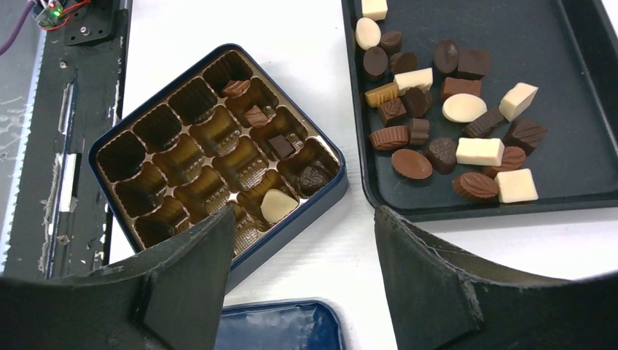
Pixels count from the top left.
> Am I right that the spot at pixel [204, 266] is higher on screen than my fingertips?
no
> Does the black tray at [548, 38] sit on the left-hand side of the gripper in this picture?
no
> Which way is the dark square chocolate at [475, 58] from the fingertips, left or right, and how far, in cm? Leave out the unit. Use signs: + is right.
16.6
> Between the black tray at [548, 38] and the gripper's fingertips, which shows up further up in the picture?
the black tray at [548, 38]
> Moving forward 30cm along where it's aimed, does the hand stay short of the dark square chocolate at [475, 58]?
no
